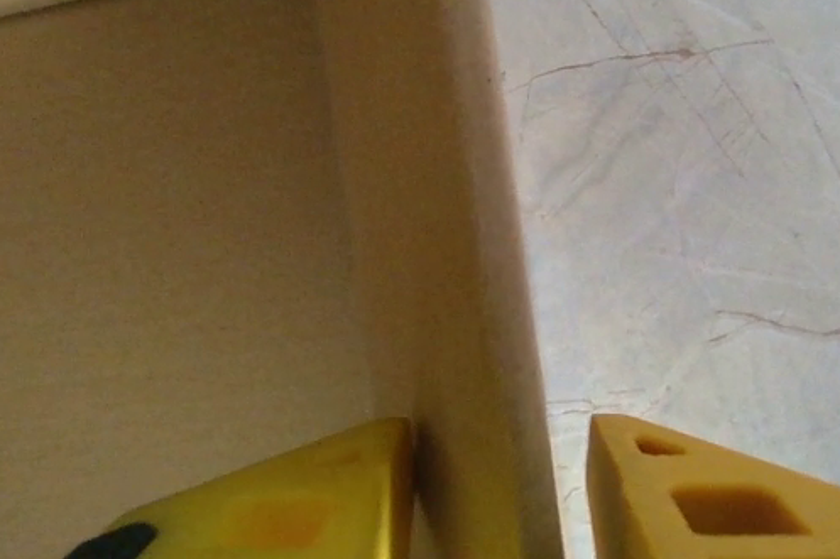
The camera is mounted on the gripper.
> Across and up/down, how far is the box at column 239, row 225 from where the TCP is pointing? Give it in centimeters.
left 4.6 cm / up 1.7 cm
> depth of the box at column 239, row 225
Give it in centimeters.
approx. 11.8 cm
